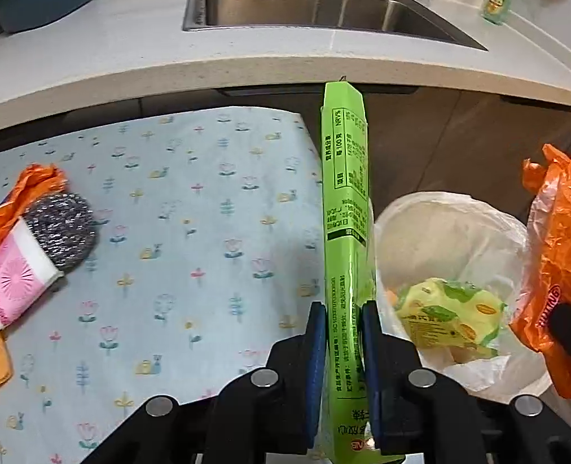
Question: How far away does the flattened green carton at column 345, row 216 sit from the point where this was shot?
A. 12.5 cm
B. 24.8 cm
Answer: A. 12.5 cm

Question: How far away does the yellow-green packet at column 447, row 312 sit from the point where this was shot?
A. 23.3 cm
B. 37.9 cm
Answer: B. 37.9 cm

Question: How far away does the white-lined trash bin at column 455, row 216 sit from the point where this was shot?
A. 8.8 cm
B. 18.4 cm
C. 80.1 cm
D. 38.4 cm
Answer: D. 38.4 cm

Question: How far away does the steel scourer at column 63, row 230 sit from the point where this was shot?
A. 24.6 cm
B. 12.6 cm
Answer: A. 24.6 cm

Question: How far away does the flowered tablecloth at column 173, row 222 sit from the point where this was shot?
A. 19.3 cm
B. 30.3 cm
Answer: B. 30.3 cm

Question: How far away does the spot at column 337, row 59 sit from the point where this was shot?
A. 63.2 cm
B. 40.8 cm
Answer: B. 40.8 cm

